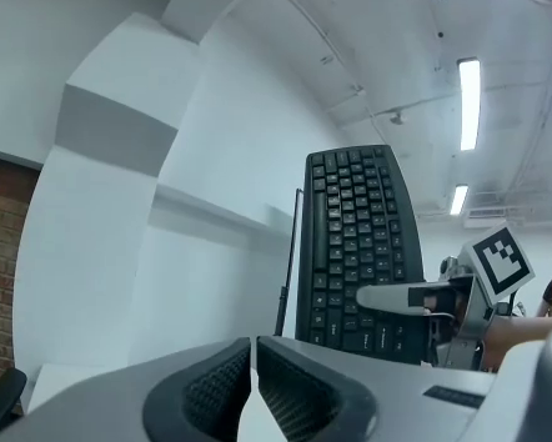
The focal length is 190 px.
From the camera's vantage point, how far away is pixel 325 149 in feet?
6.024

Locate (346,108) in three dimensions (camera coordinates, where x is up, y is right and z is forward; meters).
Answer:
(1.231, 0.779, 1.920)

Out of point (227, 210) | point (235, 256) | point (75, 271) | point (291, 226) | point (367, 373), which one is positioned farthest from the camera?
point (291, 226)

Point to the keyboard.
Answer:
[360,251]

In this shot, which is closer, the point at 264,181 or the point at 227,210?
the point at 227,210

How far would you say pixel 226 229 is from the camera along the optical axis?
1022 millimetres

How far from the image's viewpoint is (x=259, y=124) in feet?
3.729

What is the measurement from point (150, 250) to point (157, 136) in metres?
0.469

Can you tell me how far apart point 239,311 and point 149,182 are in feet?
2.768

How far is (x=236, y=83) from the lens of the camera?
3.407ft

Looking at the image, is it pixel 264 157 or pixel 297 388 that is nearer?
pixel 297 388

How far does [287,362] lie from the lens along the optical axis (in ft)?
0.237

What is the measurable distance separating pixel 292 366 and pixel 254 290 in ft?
3.700

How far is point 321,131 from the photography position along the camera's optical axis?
6.009 feet

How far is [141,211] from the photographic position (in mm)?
554

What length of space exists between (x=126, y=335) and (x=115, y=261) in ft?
0.852

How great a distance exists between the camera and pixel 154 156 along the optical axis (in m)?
0.561

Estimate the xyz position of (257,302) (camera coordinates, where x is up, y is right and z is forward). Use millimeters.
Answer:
(-528, -109, 1137)
